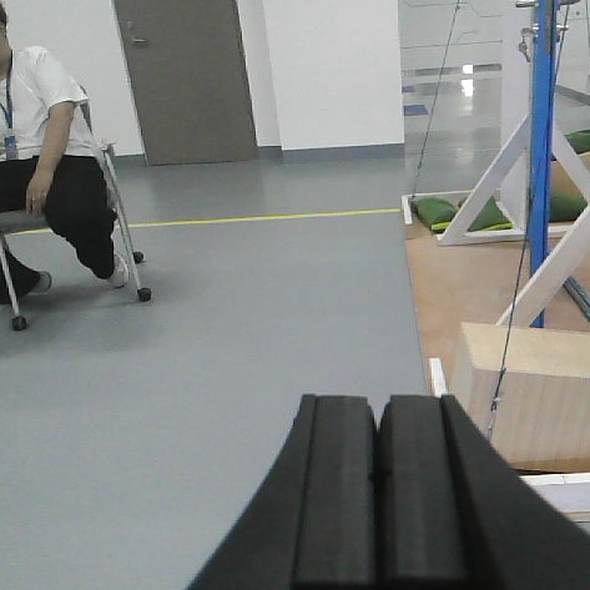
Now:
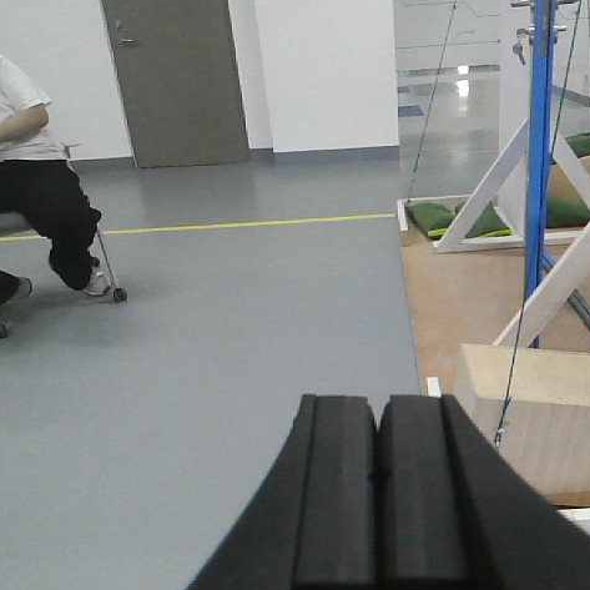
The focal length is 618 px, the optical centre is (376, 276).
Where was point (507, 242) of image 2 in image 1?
[507, 235]
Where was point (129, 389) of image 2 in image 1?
[148, 371]
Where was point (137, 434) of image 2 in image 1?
[157, 411]
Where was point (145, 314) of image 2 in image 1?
[160, 303]
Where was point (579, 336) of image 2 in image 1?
[576, 322]
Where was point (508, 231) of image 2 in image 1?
[509, 224]
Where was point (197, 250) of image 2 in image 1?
[209, 243]
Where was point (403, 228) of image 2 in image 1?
[408, 222]
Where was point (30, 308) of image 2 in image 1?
[51, 300]
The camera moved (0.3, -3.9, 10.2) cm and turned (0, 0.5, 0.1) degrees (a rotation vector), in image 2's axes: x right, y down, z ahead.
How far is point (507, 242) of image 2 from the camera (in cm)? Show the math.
Same point in image 1: (507, 235)
Lens distortion: small
Corrected for the turn = (507, 235) rotated by (0, -0.5, -0.1) degrees = (501, 235)
Parallax in y = 235 − 242 = -7 px, too small to triangulate
Depth by eye ≈ 283.6 cm
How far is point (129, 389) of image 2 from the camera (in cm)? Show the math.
Same point in image 1: (148, 371)
Lens distortion: small
Corrected for the turn = (148, 371) rotated by (0, -0.5, -0.1) degrees = (142, 372)
Parallax in y = 372 − 389 = -17 px
Pixels from centre = 372 − 276 = 96 px
Depth = (focal length × move down − pixels from centre × move ahead) ÷ parallax = (618 × (-3.9) − 96 × 10.2) ÷ (-17) = (-2410.2 − 979.2) ÷ (-17) = -3389.4 ÷ (-17) = 199.4 cm
